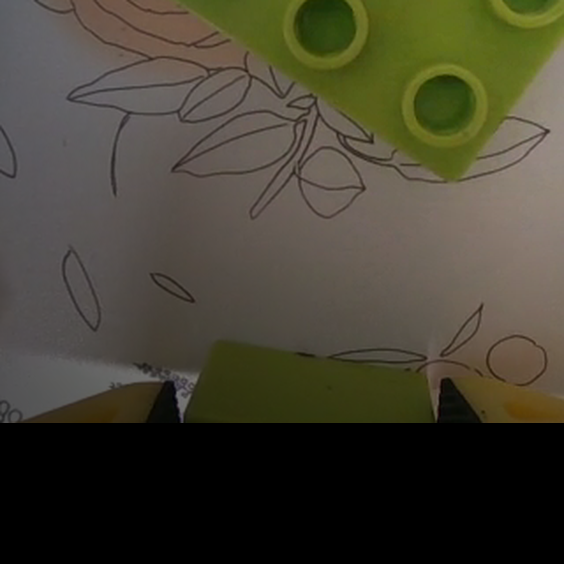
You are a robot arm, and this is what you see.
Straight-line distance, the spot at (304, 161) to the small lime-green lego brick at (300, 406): 3.2 cm.
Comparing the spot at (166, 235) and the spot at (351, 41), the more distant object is the spot at (166, 235).
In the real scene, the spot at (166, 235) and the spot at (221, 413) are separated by 2.6 cm, point to point.
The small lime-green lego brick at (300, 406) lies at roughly 9.0 cm from the camera.
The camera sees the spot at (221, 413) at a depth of 8.7 cm.
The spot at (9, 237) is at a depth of 10.2 cm.
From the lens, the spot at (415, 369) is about 10.2 cm away.
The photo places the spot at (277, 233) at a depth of 9.8 cm.
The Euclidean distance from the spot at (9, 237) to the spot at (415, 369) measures 6.2 cm.
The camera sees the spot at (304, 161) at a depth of 9.4 cm.
